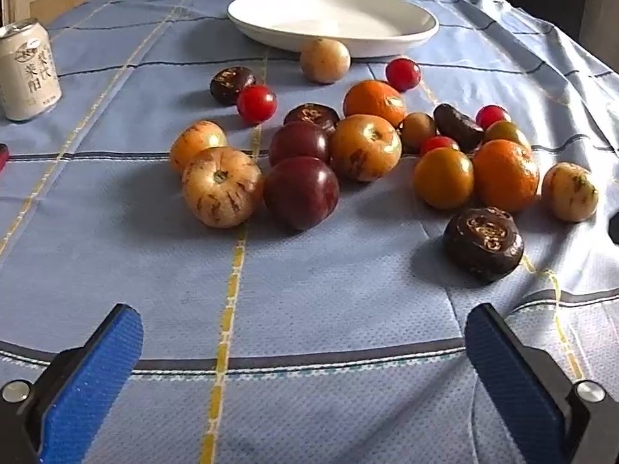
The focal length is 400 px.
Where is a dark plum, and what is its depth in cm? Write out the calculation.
Position in the image: (301, 193)
Edges: (271, 212), (330, 168)
Size in the image = √((330 - 271)² + (212 - 168)²) = 74 px
Real size ≈ 3.9 cm
Distance from the camera = focal length × real size / size in the image = 400 × 3.9 / 74 = 21.1 cm
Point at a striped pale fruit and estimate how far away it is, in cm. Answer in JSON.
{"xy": [222, 187], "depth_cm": 20.7}
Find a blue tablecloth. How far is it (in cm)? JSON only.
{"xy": [341, 419], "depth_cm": 12.6}
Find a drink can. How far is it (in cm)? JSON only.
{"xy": [24, 70], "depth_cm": 28.4}
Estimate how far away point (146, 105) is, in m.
0.329
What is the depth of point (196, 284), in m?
0.185
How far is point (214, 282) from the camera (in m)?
0.187
